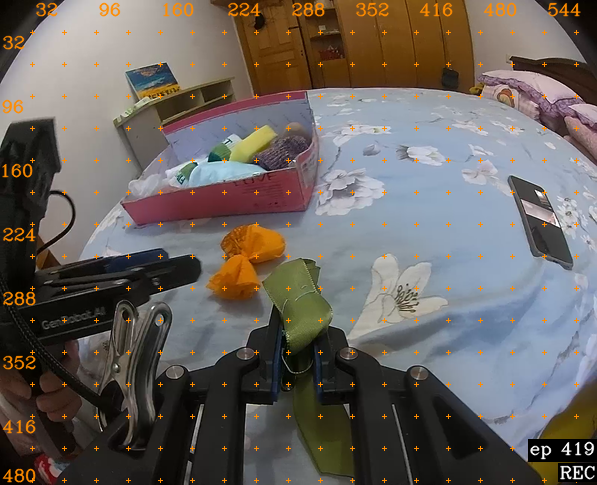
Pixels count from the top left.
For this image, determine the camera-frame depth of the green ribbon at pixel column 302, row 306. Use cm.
9.6

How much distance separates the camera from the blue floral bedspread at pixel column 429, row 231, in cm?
17.8

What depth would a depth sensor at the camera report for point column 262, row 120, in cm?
30.9

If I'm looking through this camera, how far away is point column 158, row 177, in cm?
25.9

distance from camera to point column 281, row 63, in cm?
243.7

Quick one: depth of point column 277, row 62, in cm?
244.1

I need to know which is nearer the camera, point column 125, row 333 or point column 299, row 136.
point column 125, row 333

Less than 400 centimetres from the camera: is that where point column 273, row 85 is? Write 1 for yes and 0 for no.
1

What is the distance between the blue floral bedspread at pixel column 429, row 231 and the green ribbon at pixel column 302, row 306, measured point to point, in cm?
14.5

